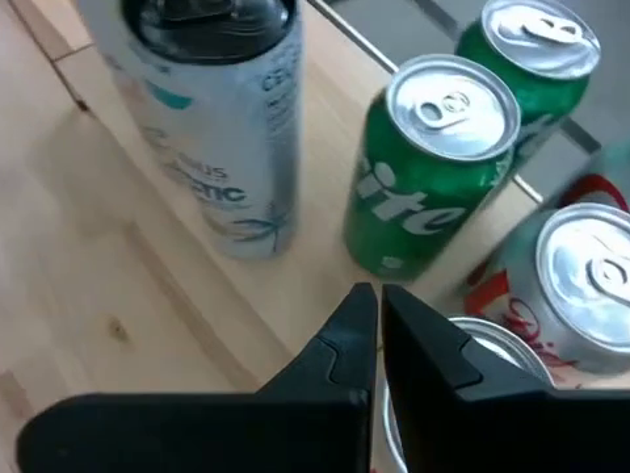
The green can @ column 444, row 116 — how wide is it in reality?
Probably around 5.9 centimeters.
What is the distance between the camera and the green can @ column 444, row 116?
About 16.4 centimeters.
